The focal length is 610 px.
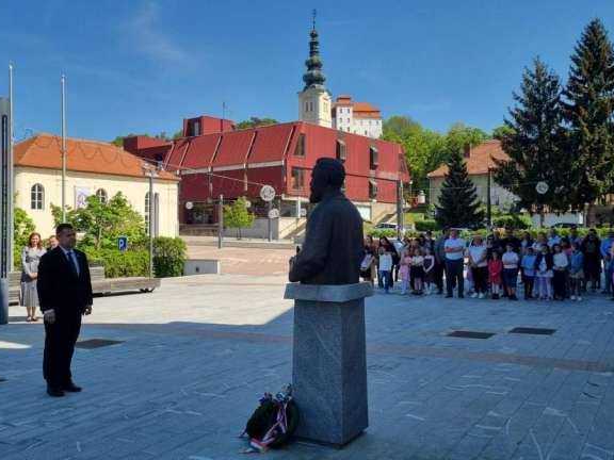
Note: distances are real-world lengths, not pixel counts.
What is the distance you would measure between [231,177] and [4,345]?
5758 centimetres

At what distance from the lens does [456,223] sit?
166ft

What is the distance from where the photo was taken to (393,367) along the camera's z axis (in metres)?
7.79

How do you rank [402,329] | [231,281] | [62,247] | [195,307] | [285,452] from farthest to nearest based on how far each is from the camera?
[231,281] > [195,307] > [402,329] > [62,247] > [285,452]

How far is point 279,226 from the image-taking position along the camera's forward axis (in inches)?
2420

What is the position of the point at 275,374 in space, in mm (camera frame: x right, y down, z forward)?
(-379, 1738, 7390)

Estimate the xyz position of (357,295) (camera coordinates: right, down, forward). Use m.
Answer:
(0.41, 0.52, 4.93)

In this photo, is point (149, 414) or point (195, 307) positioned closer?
point (149, 414)

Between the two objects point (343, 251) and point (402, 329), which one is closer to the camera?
point (343, 251)

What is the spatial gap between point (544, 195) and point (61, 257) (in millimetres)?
41163

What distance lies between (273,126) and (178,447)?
61659 mm

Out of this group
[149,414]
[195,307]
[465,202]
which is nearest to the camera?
[149,414]

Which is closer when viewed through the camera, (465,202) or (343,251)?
(343,251)

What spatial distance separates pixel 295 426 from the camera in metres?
4.91

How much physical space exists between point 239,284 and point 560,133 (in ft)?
102

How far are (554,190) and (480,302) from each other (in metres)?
30.7

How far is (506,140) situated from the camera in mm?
45993

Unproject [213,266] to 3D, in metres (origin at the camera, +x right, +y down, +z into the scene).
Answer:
(-4.24, 1.67, 27.85)

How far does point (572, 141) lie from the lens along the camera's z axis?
42.4m

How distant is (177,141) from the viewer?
73.5 m

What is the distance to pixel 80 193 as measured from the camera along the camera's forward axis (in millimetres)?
46297

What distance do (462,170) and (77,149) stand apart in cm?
3108

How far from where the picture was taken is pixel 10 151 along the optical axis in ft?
39.6
